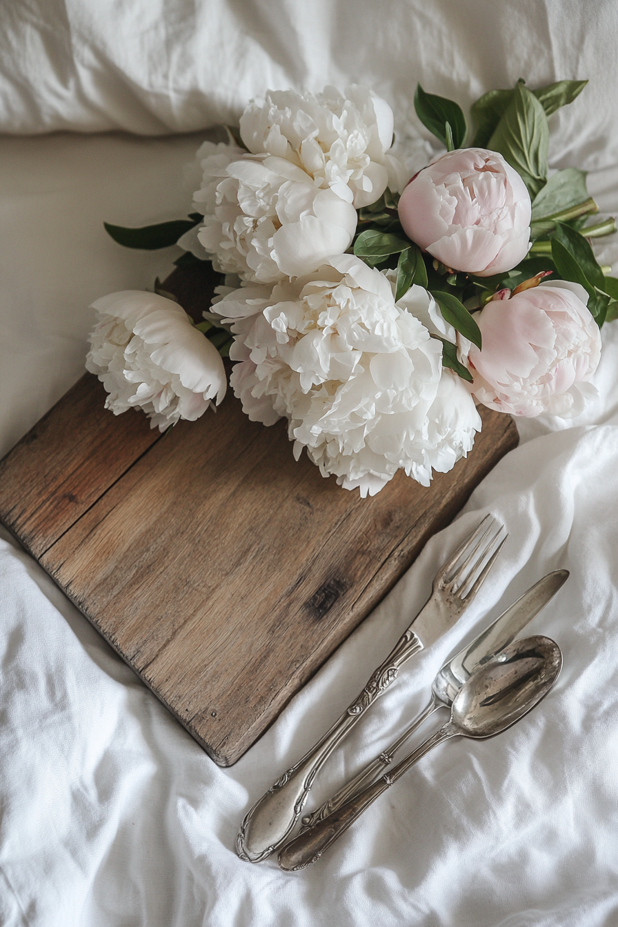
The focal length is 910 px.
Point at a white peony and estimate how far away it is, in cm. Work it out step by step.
Pixel: (348, 375)
Endpoints: (237, 290), (454, 461)
Size in the image = √((454 − 237)² + (461 − 290)²) = 276 px
Real size ≈ 12.3 cm
Distance from the camera = focal length × real size ÷ size in the image = 910 × 12.3 ÷ 276 = 40.6 cm
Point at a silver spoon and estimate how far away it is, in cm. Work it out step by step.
Pixel: (467, 719)
Endpoints: (281, 865), (556, 646)
Size in the image = √((556 − 281)² + (865 − 646)²) = 352 px
Real size ≈ 18.3 cm
Distance from the camera = focal length × real size ÷ size in the image = 910 × 18.3 ÷ 352 = 47.3 cm
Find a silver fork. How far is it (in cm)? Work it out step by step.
Pixel: (417, 638)
Endpoints: (242, 857), (503, 527)
Size in the image = √((503 − 242)² + (857 − 527)²) = 421 px
Real size ≈ 22.0 cm
Distance from the camera = focal length × real size ÷ size in the image = 910 × 22.0 ÷ 421 = 47.6 cm
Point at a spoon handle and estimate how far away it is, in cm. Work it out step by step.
Pixel: (350, 810)
Endpoints: (280, 868), (452, 725)
Size in the image = √((452 − 280)² + (868 − 725)²) = 224 px
Real size ≈ 11.1 cm
Distance from the camera = focal length × real size ÷ size in the image = 910 × 11.1 ÷ 224 = 45.1 cm
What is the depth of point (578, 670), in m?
0.472
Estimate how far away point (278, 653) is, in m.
0.481
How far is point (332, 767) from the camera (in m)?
0.474
